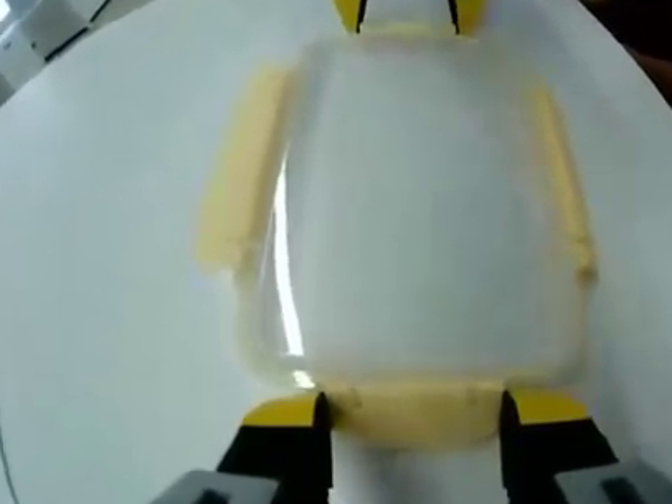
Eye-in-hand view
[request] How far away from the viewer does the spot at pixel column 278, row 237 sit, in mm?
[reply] 159 mm
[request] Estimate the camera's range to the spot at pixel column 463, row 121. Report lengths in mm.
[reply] 167 mm
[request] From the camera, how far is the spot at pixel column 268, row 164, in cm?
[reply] 17.1 cm
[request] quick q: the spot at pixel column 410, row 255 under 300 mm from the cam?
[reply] yep
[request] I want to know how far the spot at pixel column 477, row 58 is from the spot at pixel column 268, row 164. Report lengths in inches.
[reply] 5.8 in
